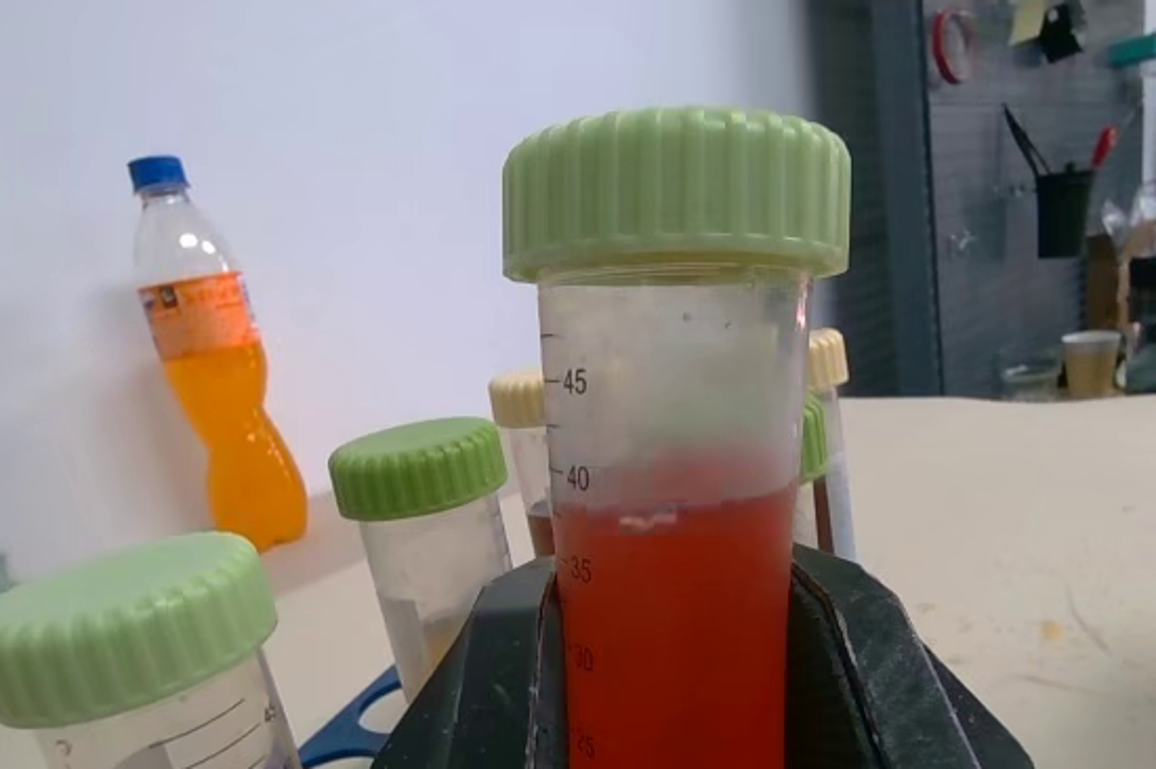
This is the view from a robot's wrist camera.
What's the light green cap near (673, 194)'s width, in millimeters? 14 mm
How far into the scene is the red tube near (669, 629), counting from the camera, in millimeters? 76 mm
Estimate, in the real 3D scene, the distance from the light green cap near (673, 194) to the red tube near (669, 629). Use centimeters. 3.8 cm
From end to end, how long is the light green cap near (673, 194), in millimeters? 31 mm
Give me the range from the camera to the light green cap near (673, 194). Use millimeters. 65 mm
